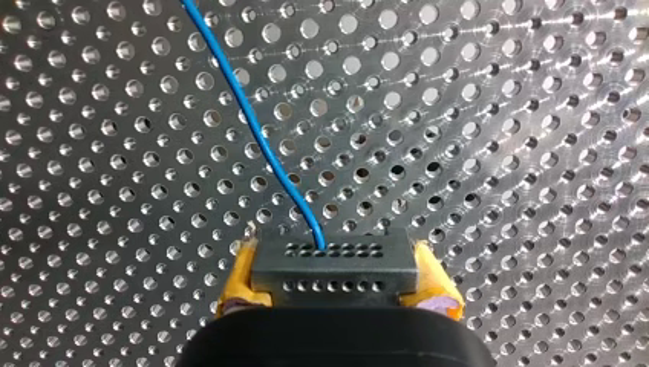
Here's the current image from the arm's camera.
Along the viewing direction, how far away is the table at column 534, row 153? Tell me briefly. The table at column 534, row 153 appears at a camera distance of 25.0 cm.
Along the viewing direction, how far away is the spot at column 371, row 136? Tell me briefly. The spot at column 371, row 136 appears at a camera distance of 25.4 cm.
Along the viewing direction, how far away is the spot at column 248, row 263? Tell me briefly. The spot at column 248, row 263 appears at a camera distance of 14.7 cm.
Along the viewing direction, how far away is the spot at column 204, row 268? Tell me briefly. The spot at column 204, row 268 appears at a camera distance of 29.0 cm.
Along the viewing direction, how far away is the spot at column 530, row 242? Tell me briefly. The spot at column 530, row 242 appears at a camera distance of 26.9 cm.
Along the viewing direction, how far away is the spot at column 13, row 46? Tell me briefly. The spot at column 13, row 46 appears at a camera distance of 25.3 cm.
